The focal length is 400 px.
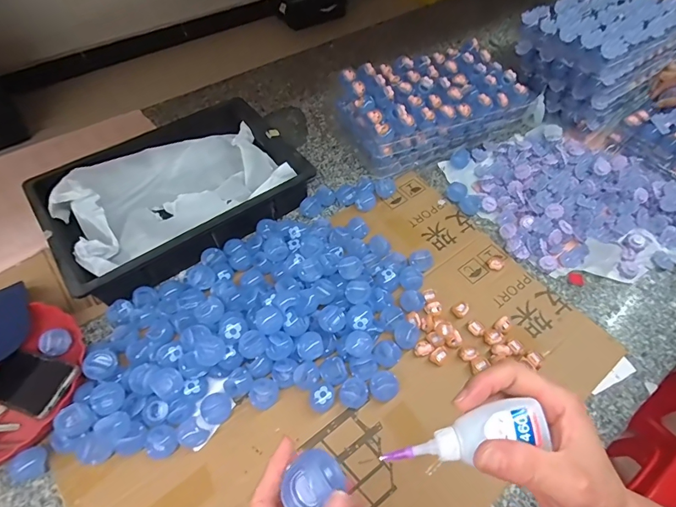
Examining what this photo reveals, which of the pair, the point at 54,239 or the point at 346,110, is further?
the point at 346,110

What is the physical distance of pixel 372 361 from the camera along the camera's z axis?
61.3 centimetres

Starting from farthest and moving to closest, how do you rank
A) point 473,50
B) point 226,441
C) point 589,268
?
point 473,50
point 589,268
point 226,441

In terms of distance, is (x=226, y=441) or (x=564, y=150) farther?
(x=564, y=150)

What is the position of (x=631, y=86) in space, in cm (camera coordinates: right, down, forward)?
(68.3, -38.8, 87.7)

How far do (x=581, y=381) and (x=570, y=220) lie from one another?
32.5 cm

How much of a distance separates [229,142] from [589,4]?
907mm

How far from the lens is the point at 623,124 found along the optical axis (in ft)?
2.81

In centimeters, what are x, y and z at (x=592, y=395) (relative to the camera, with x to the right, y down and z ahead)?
(39.3, 22.0, 58.9)

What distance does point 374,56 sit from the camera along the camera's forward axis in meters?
1.20

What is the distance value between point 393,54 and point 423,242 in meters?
0.72

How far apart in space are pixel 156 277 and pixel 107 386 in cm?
19.7

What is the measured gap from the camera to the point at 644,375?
0.60m

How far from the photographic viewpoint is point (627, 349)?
625mm

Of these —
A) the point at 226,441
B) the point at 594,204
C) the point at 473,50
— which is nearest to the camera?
the point at 226,441

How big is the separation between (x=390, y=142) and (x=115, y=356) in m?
0.60

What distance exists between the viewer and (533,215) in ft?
2.51

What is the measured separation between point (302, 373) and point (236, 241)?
29.8 centimetres

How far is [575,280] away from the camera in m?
0.70

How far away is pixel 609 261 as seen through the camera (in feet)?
2.28

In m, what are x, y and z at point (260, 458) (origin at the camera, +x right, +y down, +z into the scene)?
(-0.105, 0.287, 0.570)

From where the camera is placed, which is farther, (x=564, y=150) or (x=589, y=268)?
(x=564, y=150)

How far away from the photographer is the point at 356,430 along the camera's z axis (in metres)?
0.58
